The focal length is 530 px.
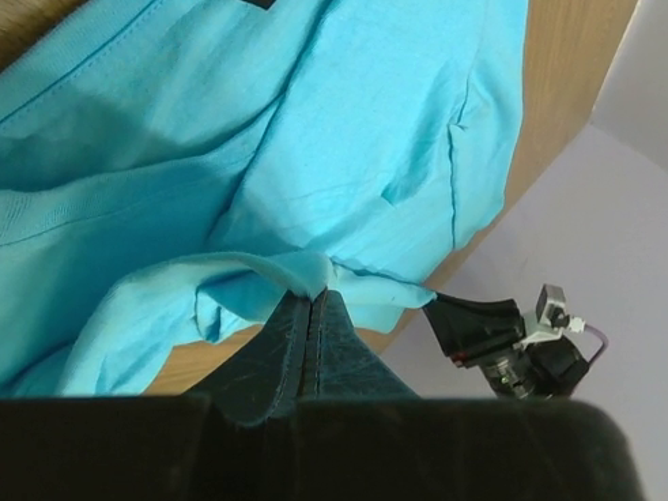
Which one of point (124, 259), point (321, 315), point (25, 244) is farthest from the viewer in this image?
point (124, 259)

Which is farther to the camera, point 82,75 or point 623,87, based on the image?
point 623,87

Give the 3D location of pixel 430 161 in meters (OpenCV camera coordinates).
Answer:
(0.060, -0.056, 0.330)

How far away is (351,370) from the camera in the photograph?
8.6 centimetres

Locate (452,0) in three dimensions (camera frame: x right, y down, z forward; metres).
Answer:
(0.054, -0.113, 0.237)

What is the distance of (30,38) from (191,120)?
0.058 metres

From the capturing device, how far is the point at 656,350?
2.666 feet

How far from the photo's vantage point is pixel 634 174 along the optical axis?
85.8cm

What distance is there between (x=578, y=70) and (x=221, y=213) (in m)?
0.482

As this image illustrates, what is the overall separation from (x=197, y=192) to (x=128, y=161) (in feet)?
0.137

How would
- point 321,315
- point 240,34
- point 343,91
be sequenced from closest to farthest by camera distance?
point 321,315 → point 240,34 → point 343,91

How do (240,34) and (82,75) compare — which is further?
(240,34)

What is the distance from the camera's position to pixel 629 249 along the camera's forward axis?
33.30 inches

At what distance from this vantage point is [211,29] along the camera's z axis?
0.503ft

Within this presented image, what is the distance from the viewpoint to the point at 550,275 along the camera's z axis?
87.6cm

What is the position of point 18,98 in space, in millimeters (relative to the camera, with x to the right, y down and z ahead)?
(-75, -36, 124)

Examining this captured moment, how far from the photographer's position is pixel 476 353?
0.676 meters

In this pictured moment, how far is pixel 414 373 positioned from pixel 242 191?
2.441ft

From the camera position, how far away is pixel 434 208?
0.494 metres

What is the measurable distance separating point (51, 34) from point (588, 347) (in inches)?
34.83

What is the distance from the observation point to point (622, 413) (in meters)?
0.815

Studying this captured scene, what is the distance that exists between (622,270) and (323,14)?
2.669 feet

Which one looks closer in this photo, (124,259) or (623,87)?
(124,259)
